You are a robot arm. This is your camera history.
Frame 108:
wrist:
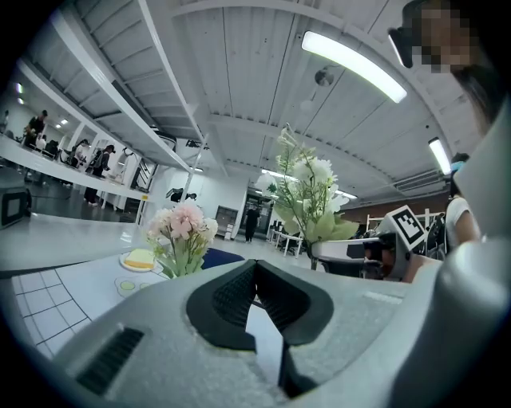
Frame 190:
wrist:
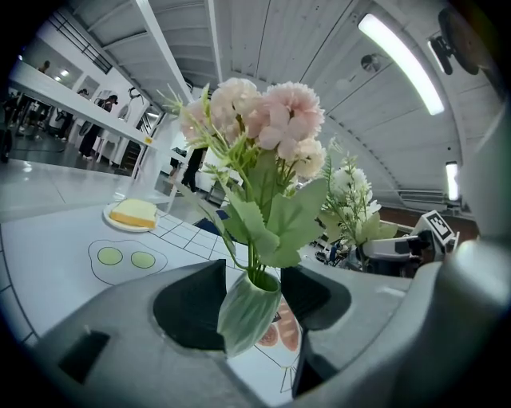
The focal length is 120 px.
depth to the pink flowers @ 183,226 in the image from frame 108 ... 0.21 m
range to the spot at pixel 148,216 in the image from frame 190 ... 0.24 m
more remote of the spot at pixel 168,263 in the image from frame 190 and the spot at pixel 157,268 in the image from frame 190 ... the spot at pixel 168,263 in the image from frame 190
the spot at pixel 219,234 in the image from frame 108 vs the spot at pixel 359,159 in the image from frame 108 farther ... the spot at pixel 219,234 in the image from frame 108
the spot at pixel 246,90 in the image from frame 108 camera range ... 1.51 m
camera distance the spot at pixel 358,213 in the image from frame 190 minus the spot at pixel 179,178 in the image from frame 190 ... -0.93 m
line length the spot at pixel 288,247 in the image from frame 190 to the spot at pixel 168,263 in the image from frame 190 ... 0.25 m
